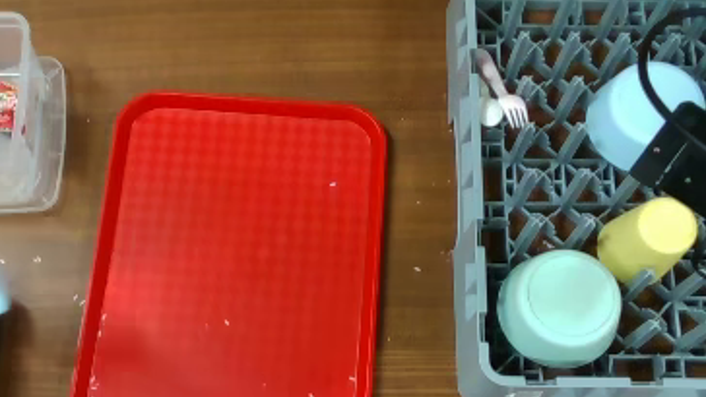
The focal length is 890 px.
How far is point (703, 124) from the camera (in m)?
0.656
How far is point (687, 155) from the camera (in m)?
0.653
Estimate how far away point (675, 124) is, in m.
0.670
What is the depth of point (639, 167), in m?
0.685
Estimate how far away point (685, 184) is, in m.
0.656
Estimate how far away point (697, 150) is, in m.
0.651
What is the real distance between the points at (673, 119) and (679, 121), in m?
0.005
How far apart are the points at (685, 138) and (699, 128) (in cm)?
1.2
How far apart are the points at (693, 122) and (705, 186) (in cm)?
5.2
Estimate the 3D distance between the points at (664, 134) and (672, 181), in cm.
4.0
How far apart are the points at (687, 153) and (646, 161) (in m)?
0.036
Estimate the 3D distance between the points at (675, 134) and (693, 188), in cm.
4.6
